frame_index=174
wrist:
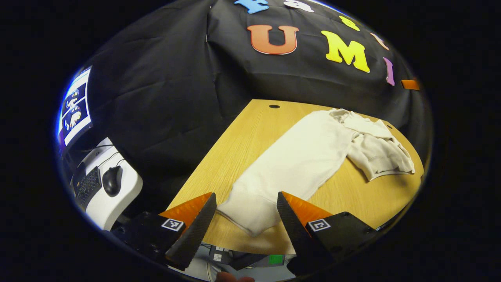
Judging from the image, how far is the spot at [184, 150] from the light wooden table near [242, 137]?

Around 506 millimeters.

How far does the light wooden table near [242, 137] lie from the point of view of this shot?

Its depth is about 319 millimeters.

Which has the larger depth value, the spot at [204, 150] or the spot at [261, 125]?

The spot at [204, 150], it's more distant.

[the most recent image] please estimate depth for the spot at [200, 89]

593 millimeters.

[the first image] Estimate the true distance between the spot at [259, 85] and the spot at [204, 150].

Roughly 568 millimeters.

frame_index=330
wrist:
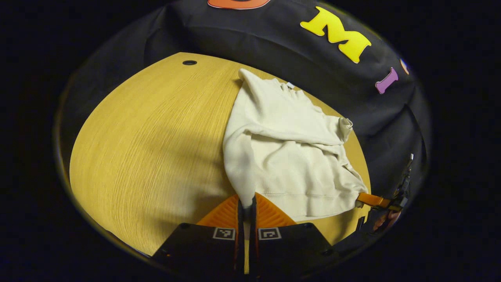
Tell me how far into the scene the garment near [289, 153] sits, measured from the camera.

About 212 millimeters from the camera.

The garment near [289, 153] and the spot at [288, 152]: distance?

About 4 millimeters.

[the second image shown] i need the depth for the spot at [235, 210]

The camera is 104 millimeters from the spot at [235, 210].

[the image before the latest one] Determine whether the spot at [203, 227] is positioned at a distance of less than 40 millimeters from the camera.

No.

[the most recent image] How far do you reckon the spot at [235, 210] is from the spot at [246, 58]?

Roughly 567 millimeters in a straight line.

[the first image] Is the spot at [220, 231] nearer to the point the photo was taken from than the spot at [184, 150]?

Yes.

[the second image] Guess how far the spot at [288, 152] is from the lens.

It's roughly 211 millimeters from the lens.

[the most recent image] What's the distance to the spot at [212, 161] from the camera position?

179 millimeters from the camera.

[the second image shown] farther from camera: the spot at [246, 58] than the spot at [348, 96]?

No.

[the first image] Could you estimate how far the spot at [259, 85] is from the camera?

Roughly 651 millimeters from the viewpoint.

